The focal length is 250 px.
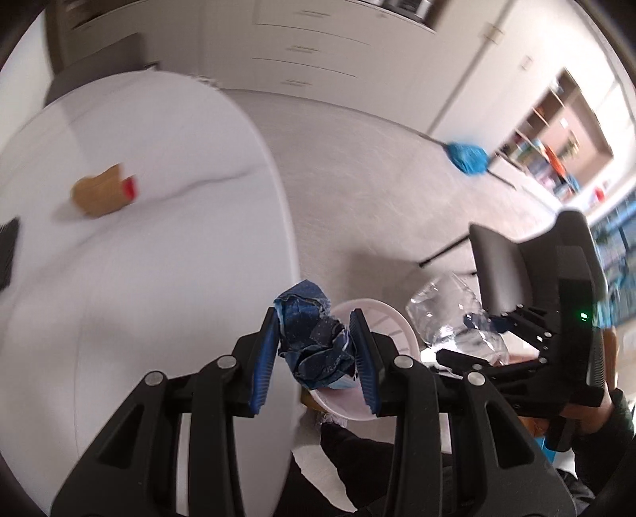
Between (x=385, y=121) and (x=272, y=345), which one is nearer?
(x=272, y=345)

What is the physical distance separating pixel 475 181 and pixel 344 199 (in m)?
1.469

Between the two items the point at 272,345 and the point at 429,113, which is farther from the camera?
the point at 429,113

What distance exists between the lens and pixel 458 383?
0.067 m

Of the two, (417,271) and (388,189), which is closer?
(417,271)

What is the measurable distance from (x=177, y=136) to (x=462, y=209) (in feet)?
5.992

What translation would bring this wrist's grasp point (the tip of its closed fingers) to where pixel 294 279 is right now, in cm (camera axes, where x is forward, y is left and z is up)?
(12.4, 1.9, 1.4)

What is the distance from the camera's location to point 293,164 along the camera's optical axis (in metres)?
1.332

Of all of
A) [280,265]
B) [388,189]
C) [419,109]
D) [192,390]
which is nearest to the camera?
[192,390]

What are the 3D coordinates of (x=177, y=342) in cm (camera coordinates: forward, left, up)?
(20.0, 13.0, -7.9)

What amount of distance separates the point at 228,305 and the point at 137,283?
107 mm

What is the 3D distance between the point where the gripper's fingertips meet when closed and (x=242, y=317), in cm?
11.8

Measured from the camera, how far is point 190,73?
1338 mm

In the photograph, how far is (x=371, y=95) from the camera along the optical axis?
1559mm

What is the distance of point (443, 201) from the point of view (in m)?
1.526

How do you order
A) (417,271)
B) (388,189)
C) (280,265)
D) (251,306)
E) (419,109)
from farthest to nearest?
(419,109)
(388,189)
(417,271)
(280,265)
(251,306)

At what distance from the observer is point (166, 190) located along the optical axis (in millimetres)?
263

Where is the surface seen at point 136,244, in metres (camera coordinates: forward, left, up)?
(0.227, 0.201, 0.018)

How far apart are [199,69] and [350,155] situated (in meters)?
1.396

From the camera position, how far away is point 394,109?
1.645 metres

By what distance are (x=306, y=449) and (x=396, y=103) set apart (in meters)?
2.278

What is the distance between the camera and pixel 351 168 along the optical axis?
56.05 inches

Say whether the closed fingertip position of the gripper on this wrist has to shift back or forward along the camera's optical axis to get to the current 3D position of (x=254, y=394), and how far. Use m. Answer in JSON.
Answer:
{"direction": "back", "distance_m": 0.064}

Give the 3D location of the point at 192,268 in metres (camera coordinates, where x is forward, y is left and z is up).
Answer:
(0.233, 0.126, -0.009)

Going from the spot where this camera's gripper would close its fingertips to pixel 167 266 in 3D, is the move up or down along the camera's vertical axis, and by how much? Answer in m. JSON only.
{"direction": "up", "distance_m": 0.028}

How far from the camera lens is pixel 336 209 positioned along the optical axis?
4.127 feet

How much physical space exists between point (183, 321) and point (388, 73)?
77.03 inches
